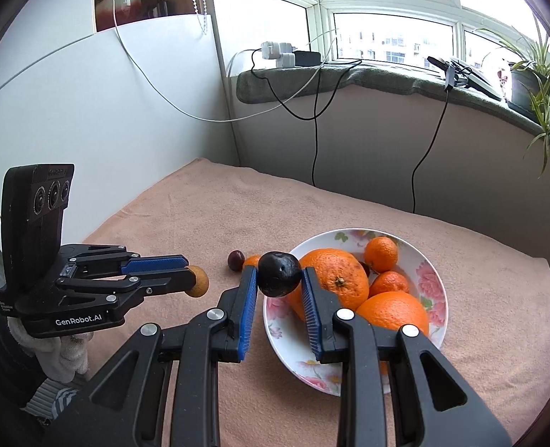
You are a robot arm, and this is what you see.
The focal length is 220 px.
[request] Which is closer: the dark round plum at x=279, y=278, point x=192, y=271?
[reply] The nearer one is the dark round plum at x=279, y=278.
[request] Find the distance between point x=285, y=155 and the camera. I need it in meters.
[reply] Its depth is about 0.527 m.
[request] Quick one: depth of point x=284, y=351? I need it in meters.
[reply] Close to 0.154 m.
[request] Tell me if point x=178, y=87 is beyond 0.2 m from the camera.
[reply] Yes
[request] Check which of point x=237, y=57 and point x=185, y=203 is farther from the camera.
[reply] Probably point x=237, y=57.
